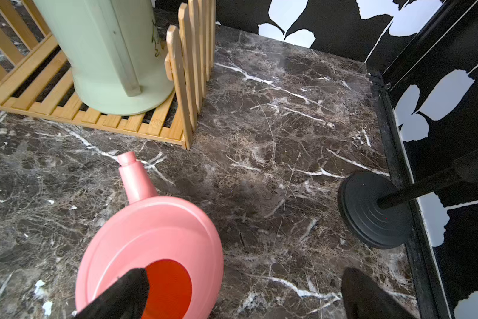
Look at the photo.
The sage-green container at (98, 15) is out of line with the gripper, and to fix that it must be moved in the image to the right.
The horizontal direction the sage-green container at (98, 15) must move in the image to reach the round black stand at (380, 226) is right.
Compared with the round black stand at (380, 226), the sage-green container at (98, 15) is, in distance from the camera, closer.
